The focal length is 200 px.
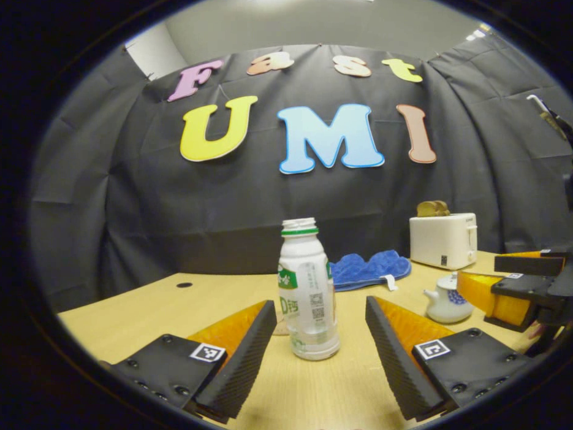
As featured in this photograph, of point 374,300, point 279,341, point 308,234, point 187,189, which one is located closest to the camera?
point 374,300

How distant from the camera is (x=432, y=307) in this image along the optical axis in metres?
0.209

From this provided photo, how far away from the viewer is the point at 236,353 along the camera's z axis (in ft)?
0.238

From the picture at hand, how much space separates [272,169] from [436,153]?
0.718m

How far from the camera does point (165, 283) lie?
2.017 ft

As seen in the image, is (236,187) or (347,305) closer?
(347,305)

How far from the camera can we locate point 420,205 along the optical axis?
1.830ft

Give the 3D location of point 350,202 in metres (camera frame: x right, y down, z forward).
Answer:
(0.221, -0.049, 0.647)

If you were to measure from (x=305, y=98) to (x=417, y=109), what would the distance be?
1.764ft

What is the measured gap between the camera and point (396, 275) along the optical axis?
1.468 ft

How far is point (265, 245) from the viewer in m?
0.679

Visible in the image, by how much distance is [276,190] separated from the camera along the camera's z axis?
2.211 ft

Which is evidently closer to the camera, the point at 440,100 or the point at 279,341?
the point at 279,341

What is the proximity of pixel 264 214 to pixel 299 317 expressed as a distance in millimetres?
509

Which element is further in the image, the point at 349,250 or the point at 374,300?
the point at 349,250

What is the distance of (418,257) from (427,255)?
5.2 cm

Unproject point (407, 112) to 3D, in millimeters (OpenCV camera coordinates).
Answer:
(524, -537, 646)

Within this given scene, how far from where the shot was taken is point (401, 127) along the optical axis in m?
0.646

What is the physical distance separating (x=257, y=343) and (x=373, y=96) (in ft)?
3.195

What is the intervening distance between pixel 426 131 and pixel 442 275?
706 mm

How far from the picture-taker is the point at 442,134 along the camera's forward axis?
2.098 feet

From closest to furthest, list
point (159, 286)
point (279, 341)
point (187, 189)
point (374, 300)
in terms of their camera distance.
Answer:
point (374, 300) → point (279, 341) → point (159, 286) → point (187, 189)

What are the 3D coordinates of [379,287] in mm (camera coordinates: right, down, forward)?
(230, 212, 427)
